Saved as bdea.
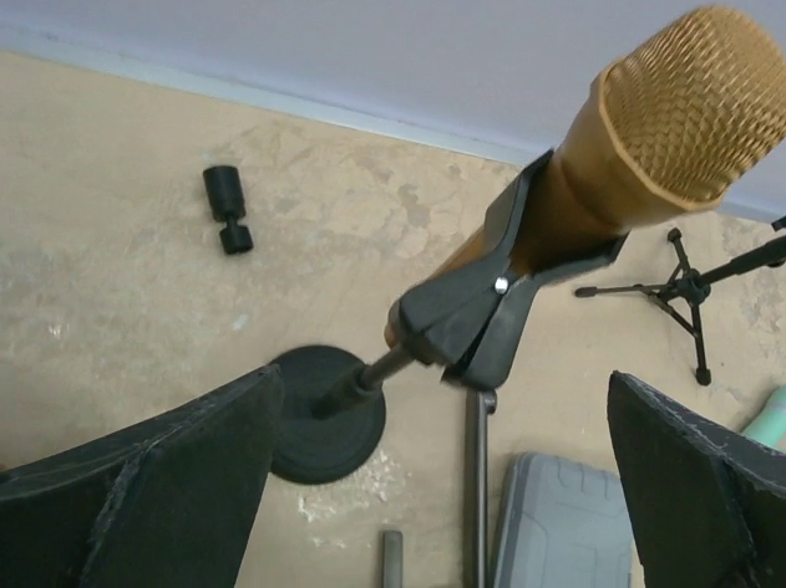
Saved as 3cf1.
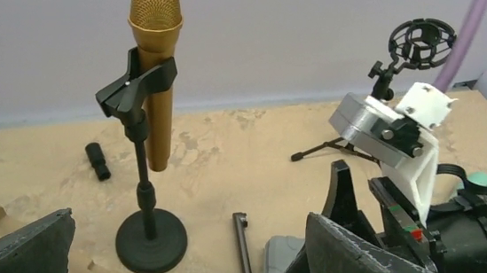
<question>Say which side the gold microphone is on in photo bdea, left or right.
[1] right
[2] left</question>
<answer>1</answer>
